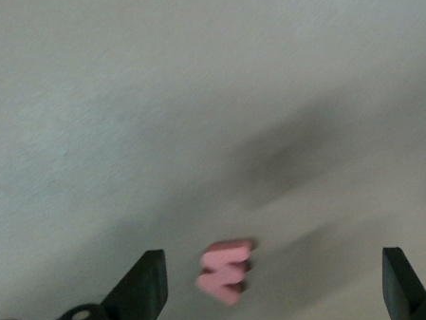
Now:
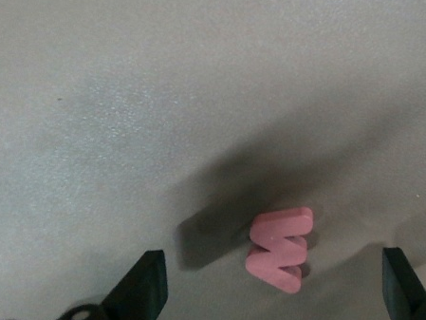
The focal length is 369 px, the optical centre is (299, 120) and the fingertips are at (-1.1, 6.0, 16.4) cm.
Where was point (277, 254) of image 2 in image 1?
[221, 275]
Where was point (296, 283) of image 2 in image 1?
[234, 297]
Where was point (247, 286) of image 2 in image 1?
[195, 299]
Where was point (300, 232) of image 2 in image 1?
[238, 259]
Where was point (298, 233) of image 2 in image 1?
[237, 260]
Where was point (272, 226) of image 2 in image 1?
[219, 254]
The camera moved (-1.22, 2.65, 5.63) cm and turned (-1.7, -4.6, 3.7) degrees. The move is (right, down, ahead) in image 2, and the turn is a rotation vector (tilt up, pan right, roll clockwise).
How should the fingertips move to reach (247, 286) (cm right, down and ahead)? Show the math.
In image 1: (195, 299)
Lens distortion: small
Without the rotation = (195, 299) rotated by (1.7, 4.6, -3.7) degrees = (238, 288)
Shift in x = 238 - 247 = -9 px, too small to triangulate
Depth by eye ~ 16.0 cm
Right of the camera = (x - centre x) * depth / focal length = (247 - 299) * 16.0 / 369 = -2.3 cm
Down from the camera = (y - centre y) * depth / focal length = (286 - 120) * 16.0 / 369 = 7.2 cm
Offset = (right, down, depth) - fingertips = (-2.3, 7.2, 16.0) - (-1.1, 6.0, 16.4) = (-1.2, 1.2, -0.4) cm
Between the fingers? maybe
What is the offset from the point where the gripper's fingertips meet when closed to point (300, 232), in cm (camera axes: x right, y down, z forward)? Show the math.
In image 1: (238, 259)
Lens distortion: small
Without the rotation = (238, 259) rotated by (1.7, 4.6, -3.7) degrees = (277, 248)
Shift in x = 277 - 300 = -23 px
Pixels from centre = 277 - 299 = -22 px
Depth = (focal length * move right - pixels from centre * move ahead) / shift = (369 * (-1.22) - (-22) * 5.63) / (-23) = (-450.18 - (-123.86)) / (-23) = -326.32 / (-23) = 14.2 cm
Right of the camera = (x - centre x) * depth / focal length = (300 - 299) * 14.2 / 369 = 0.0 cm
Down from the camera = (y - centre y) * depth / focal length = (232 - 120) * 14.2 / 369 = 4.3 cm
Offset = (right, down, depth) - fingertips = (0.0, 4.3, 14.2) - (-1.1, 6.0, 16.4) = (1.1, -1.7, -2.2) cm
Between the fingers? no
